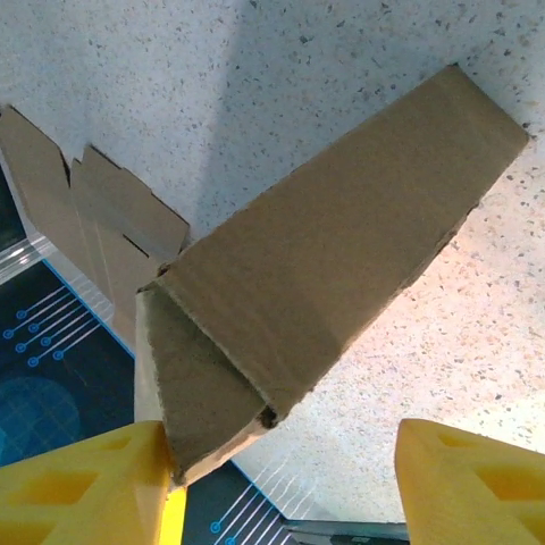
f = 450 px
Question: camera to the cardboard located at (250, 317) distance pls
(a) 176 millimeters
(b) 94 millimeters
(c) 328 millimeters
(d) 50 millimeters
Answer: b

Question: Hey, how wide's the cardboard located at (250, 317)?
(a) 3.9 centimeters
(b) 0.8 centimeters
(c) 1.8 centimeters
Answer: a

